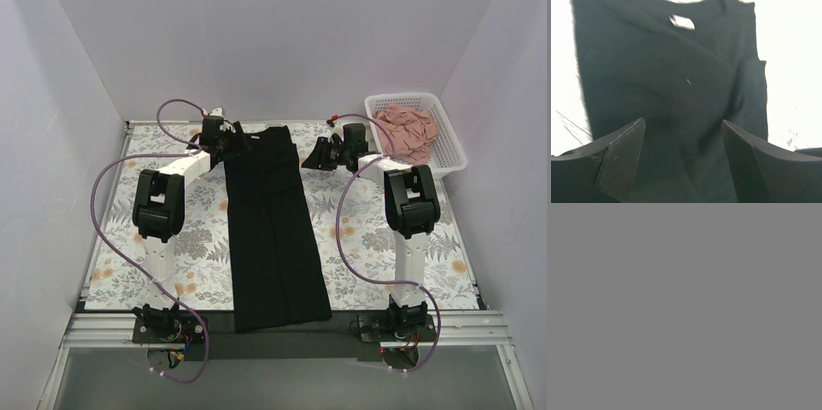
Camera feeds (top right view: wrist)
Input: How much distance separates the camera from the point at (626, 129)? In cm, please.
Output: 11.1 cm or so.
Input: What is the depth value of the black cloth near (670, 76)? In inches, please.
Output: The depth is 8.0 in.
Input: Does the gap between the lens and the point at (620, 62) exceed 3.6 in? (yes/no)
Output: yes
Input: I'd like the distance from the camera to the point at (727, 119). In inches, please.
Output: Approximately 9.4 in.
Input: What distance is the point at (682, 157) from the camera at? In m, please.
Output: Approximately 0.206 m.
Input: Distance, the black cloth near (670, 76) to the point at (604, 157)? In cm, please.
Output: Around 14.0 cm, point to point.
